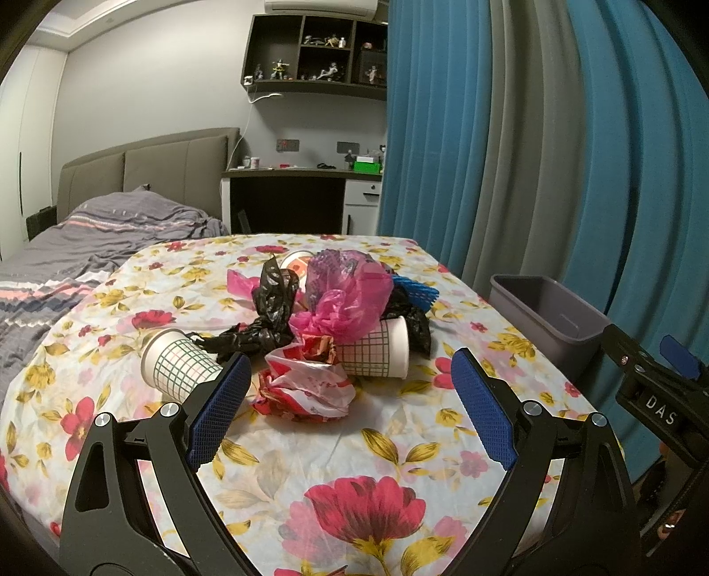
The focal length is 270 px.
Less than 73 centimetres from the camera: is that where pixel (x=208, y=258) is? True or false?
True.

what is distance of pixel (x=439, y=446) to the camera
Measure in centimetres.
Roughly 20.2 centimetres.

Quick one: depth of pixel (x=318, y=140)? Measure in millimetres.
Roughly 1852 millimetres.

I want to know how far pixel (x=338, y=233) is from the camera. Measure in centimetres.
Roughly 166.2 centimetres.

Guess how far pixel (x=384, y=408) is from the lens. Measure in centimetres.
Roughly 24.5 centimetres.

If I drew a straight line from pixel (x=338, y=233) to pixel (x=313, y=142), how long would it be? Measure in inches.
Roughly 31.9 inches.

